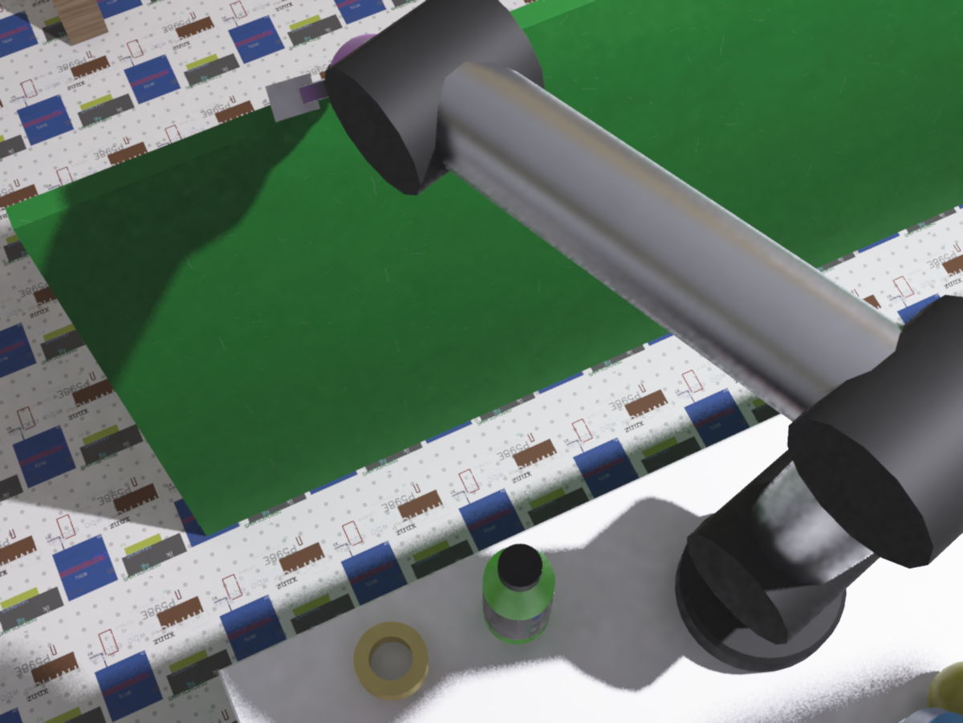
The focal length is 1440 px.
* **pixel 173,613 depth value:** 1.77m
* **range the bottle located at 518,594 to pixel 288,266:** 0.46m
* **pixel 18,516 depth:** 1.82m
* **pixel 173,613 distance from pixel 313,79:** 0.79m
